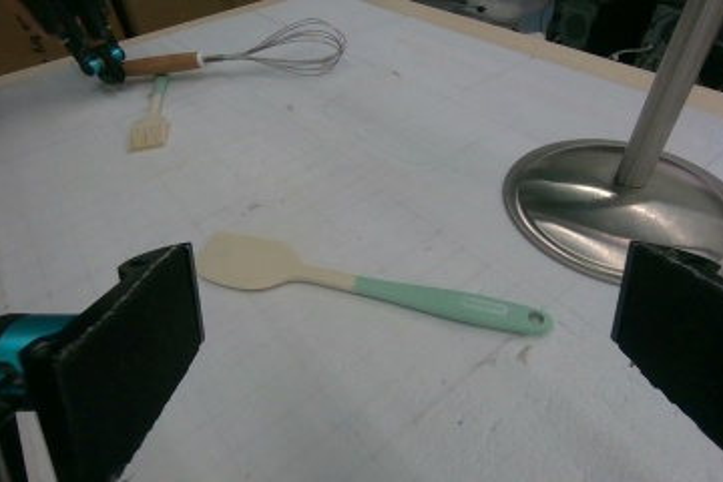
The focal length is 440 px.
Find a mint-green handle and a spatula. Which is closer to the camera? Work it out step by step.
Mint-green handle: pixel (470, 308), depth ≈ 22.8 cm
Spatula: pixel (246, 262), depth ≈ 27.2 cm
Compare the depths: 22.8 < 27.2
Answer: mint-green handle
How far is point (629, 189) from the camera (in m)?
0.277
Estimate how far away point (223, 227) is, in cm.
29.7
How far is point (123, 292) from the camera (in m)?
0.069
